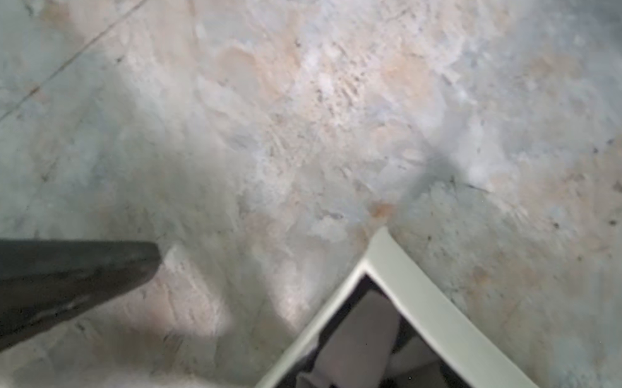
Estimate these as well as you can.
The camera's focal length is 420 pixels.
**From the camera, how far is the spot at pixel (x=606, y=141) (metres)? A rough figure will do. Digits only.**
0.08

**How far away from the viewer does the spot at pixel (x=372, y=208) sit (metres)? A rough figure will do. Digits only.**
0.10

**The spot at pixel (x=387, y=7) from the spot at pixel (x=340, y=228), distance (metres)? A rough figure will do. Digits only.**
0.05

